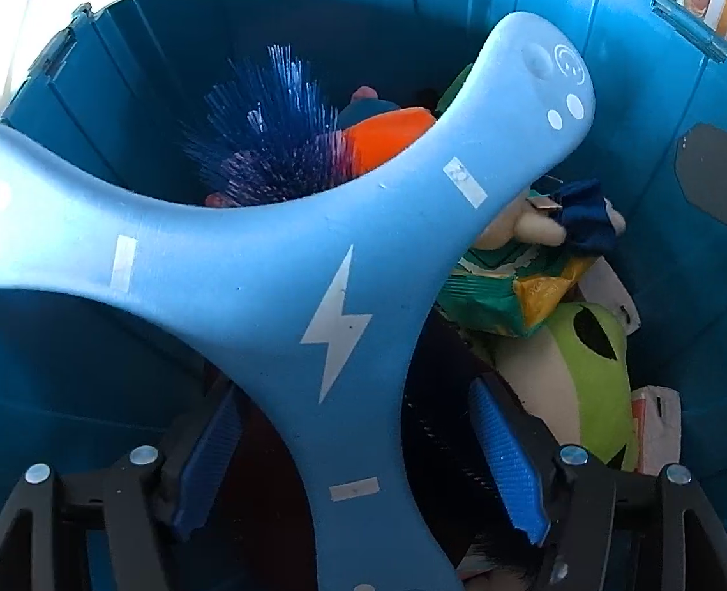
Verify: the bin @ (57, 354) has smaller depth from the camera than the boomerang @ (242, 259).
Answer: no
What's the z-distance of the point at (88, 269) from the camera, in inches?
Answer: 3.2
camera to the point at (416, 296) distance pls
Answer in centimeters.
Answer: 10.4
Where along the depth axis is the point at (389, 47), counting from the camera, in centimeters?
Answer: 31.9
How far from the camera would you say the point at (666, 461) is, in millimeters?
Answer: 191
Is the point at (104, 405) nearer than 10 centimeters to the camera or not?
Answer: no
